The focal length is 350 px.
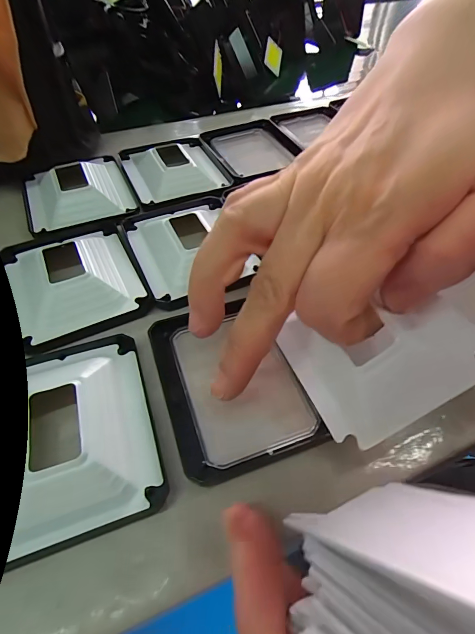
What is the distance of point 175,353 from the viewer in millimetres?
172

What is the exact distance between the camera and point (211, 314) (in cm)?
13.6

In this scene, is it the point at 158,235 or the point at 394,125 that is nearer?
the point at 394,125

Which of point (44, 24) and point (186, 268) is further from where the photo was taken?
point (44, 24)

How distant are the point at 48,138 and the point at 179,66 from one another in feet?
0.620

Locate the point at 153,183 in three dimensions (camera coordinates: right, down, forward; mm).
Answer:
(-59, -94, 249)

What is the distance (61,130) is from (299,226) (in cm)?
23.2

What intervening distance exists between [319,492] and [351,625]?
63 millimetres

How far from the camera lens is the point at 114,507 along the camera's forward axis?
12.6 centimetres

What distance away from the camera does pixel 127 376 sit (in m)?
0.158

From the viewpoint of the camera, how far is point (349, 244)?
0.114 m

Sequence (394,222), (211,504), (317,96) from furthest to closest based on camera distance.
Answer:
(317,96) → (211,504) → (394,222)

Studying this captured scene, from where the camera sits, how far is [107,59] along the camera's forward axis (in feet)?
1.161

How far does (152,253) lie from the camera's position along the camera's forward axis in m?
0.211

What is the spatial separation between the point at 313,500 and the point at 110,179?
0.777 feet

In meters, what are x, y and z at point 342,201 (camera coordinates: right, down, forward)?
(0.035, -0.038, 0.117)

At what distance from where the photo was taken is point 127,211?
236mm

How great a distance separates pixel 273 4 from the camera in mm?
444

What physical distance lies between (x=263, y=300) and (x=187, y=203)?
13.7cm

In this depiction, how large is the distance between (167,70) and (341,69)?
0.297 meters

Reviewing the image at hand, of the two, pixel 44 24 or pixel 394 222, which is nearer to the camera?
pixel 394 222

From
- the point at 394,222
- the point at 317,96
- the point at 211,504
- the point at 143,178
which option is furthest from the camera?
the point at 317,96

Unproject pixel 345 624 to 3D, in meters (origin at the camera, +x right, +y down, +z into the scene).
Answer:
(0.023, 0.065, 0.075)
